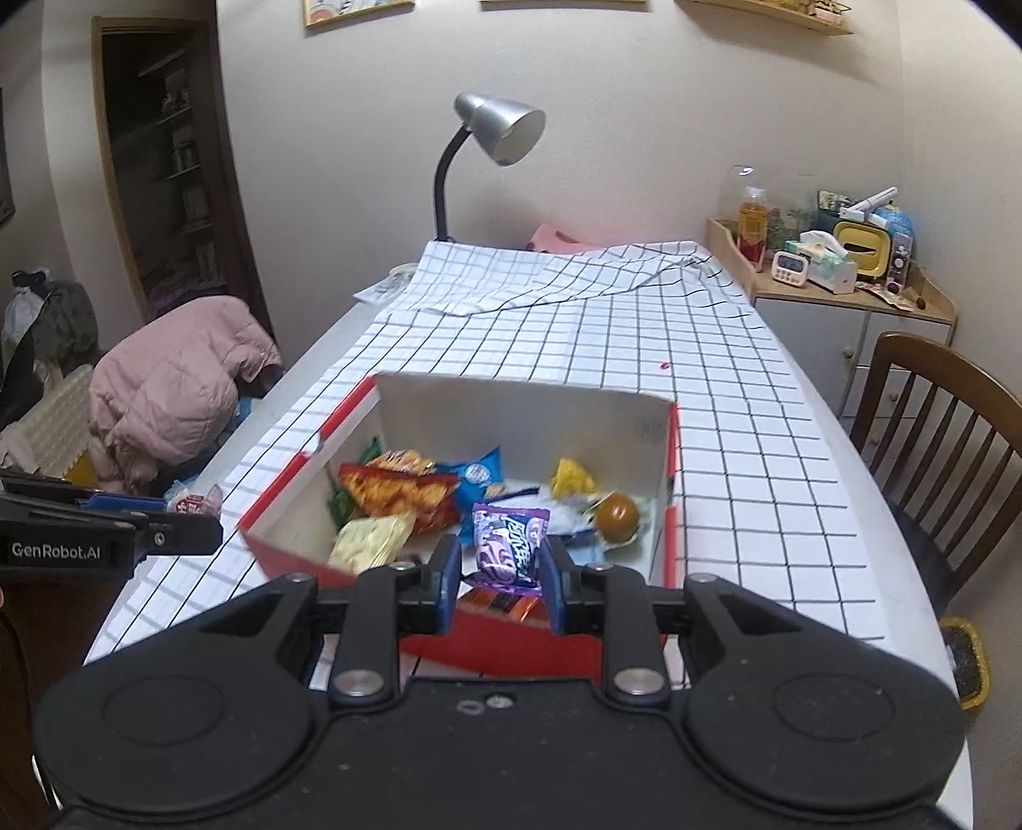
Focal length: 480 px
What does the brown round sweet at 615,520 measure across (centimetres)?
It's about 3.8 centimetres across.
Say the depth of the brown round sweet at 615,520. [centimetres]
Around 37.7 centimetres.
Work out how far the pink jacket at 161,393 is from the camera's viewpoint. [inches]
34.8 inches from the camera.
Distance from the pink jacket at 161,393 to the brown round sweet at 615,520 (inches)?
About 40.3 inches apart.
